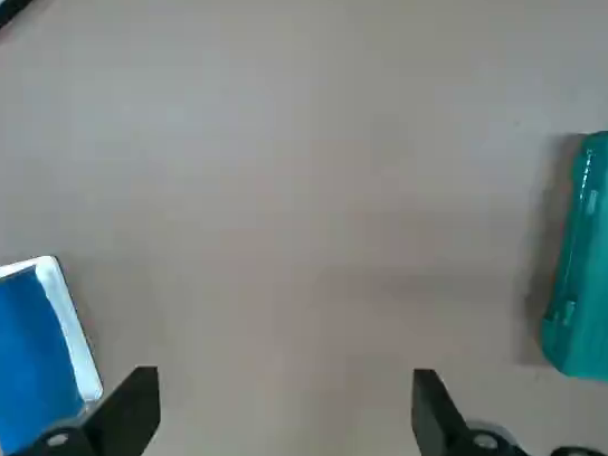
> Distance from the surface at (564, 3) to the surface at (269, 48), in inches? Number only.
16.2
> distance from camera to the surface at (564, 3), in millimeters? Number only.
590
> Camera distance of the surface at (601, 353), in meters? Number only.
0.586
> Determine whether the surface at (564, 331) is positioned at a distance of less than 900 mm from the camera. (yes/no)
Yes.
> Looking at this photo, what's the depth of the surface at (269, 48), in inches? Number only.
24.0
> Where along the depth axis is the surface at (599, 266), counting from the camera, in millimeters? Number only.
570
